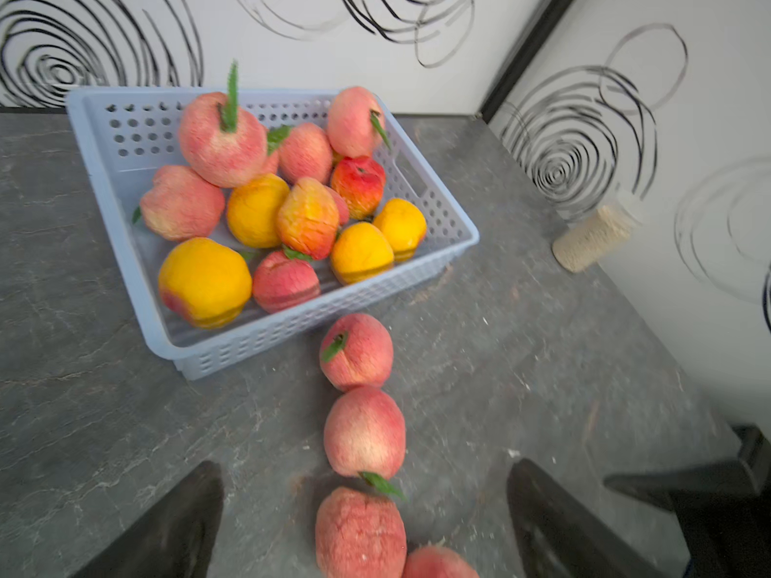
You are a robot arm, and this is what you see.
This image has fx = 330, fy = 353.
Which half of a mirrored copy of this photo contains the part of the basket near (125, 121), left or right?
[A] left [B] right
[B]
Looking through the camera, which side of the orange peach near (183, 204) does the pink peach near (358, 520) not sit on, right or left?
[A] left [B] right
[A]
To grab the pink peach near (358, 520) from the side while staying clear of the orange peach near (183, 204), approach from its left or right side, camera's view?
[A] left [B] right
[B]
